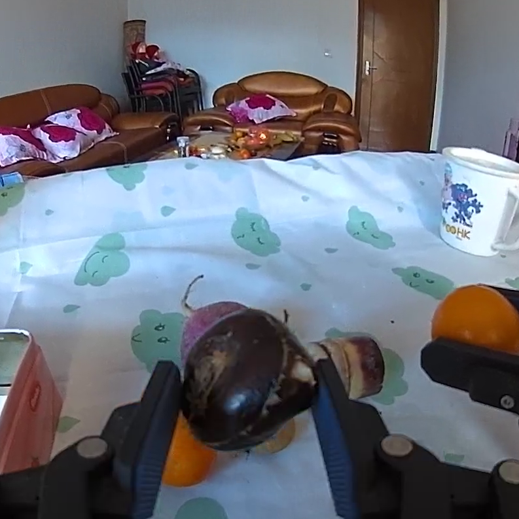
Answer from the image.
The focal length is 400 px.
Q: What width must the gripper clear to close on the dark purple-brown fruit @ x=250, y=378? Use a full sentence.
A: For the dark purple-brown fruit @ x=250, y=378, the width is 3.8 cm.
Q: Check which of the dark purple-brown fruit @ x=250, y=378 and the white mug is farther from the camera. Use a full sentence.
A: Measured from the camera, the farther of the dark purple-brown fruit @ x=250, y=378 and the white mug is the white mug.
